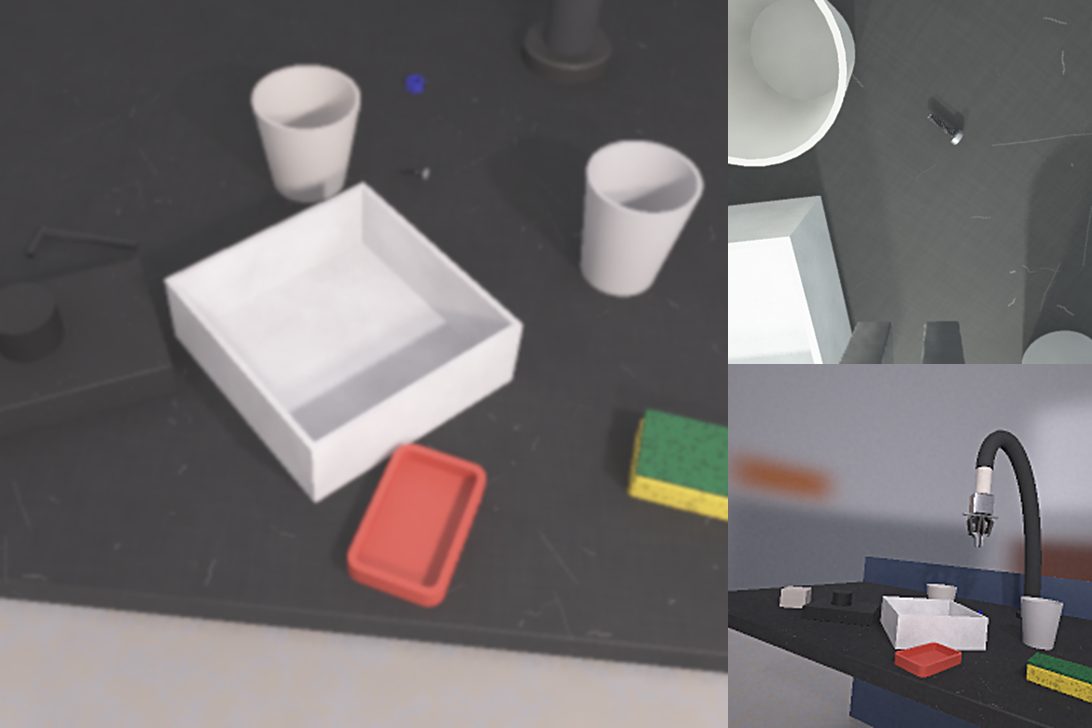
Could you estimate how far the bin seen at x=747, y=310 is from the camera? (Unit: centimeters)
Approx. 35.4 cm

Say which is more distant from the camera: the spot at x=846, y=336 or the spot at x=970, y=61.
The spot at x=846, y=336

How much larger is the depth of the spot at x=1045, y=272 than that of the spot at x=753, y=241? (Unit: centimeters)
Approx. 6.1 cm

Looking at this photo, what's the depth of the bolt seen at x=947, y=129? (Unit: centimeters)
Approx. 29.6 cm

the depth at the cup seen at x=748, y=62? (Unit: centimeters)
Approx. 29.0 cm

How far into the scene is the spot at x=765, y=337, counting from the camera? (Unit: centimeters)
Approx. 36.1 cm

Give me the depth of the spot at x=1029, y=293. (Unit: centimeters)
Approx. 33.4 cm

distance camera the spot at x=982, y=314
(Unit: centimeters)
Approx. 34.3 cm

